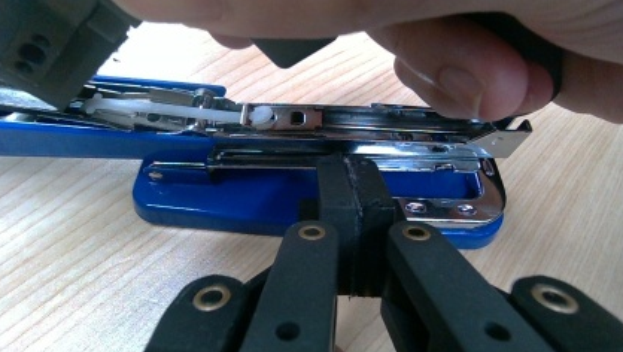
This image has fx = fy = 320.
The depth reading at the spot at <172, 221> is 112 mm.
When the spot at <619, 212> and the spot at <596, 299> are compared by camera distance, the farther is the spot at <619, 212>.
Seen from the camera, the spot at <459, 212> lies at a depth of 109 mm.
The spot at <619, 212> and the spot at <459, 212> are 83 mm apart.
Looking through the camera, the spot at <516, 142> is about 99 mm away.
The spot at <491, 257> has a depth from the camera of 118 mm.
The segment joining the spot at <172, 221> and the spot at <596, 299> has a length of 152 mm.
